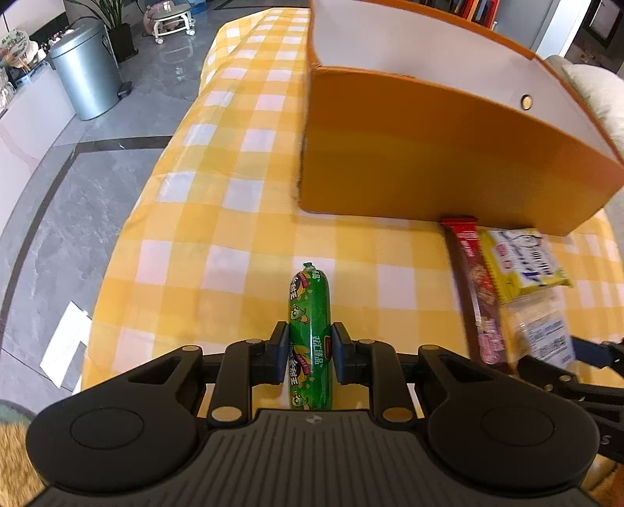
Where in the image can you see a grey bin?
(84, 70)

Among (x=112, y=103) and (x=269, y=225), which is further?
(x=112, y=103)

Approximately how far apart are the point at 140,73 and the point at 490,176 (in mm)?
1512

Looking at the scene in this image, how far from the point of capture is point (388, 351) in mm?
95

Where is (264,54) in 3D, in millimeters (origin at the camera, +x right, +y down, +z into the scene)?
(-66, -277, 316)

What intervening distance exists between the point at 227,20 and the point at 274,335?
80.29 inches

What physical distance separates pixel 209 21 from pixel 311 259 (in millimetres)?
2028

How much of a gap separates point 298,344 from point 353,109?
118 millimetres

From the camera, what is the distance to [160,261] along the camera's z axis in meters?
0.181

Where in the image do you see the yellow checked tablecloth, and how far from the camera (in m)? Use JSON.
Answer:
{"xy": [218, 218], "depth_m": 0.197}

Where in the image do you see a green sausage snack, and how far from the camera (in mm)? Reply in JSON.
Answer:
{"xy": [310, 296], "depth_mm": 150}

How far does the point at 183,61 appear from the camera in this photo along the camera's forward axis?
103.2cm

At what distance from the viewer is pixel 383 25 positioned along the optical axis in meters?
0.231

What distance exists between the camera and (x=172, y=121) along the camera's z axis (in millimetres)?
822

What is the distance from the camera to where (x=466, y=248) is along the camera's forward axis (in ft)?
0.626

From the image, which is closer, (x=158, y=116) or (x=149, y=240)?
(x=149, y=240)

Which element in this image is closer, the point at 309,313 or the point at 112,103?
the point at 309,313

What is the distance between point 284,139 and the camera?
0.241 m

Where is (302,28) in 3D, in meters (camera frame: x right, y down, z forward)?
(-0.018, -0.392, 0.376)

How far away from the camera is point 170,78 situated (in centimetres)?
95.8
